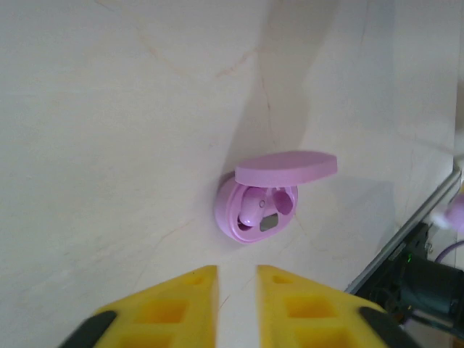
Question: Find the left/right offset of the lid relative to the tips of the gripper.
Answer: Right 1.0 inches.

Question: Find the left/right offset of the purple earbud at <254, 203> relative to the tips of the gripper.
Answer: Right 0.4 inches.

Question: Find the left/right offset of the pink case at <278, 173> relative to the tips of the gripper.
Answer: Right 0.7 inches.

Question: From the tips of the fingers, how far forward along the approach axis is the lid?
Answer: About 1.8 inches.

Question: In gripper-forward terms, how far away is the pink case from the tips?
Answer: About 1.7 inches.

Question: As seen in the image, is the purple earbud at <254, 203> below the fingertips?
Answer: No.

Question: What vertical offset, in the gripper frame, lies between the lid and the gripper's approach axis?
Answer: Up 0.8 inches.

